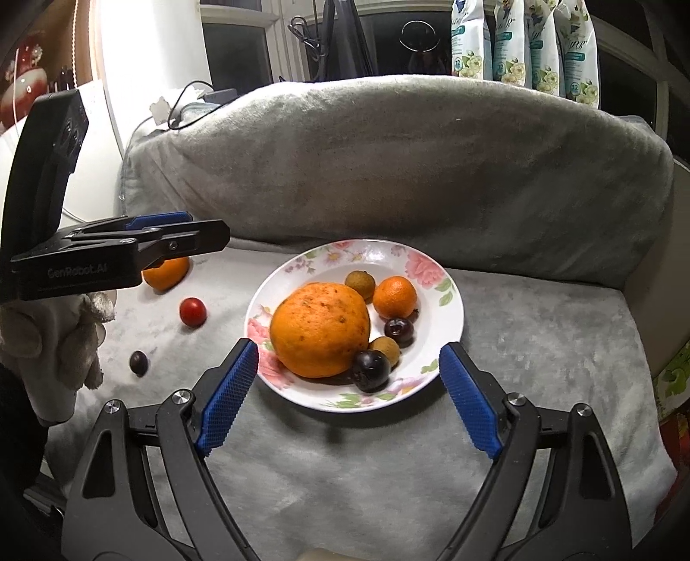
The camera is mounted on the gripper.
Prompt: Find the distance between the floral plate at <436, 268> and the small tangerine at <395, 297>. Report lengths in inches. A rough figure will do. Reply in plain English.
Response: Close to 2 inches.

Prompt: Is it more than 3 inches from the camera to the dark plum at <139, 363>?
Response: Yes

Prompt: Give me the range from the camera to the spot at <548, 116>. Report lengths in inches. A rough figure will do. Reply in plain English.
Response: About 6 inches.

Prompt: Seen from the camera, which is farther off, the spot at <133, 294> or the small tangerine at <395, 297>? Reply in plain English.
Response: The spot at <133, 294>, it's more distant.

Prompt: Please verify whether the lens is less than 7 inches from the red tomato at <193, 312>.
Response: No

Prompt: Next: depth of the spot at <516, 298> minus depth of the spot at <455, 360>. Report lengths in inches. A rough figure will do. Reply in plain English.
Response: The gap is 5 inches.

